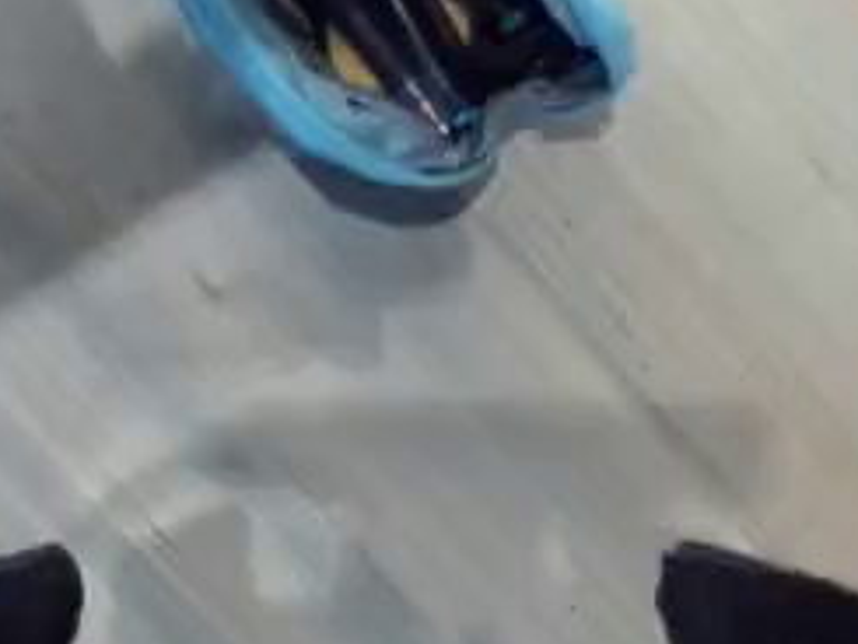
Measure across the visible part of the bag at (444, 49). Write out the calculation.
Real size ~ 10.9 cm
Opposite edges: (201, 49), (632, 49)
Apparent size = 632 - 201 = 431 px
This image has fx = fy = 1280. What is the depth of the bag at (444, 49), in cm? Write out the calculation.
Depth = focal length * real size / apparent size = 1280 * 10.9 / 431 = 32.4 cm
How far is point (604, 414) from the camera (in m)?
0.403
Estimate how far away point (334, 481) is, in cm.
40.2
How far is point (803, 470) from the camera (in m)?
0.408
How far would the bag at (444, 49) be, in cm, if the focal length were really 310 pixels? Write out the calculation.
Depth = focal length * real size / apparent size = 310 * 10.9 / 431 = 7.8 cm
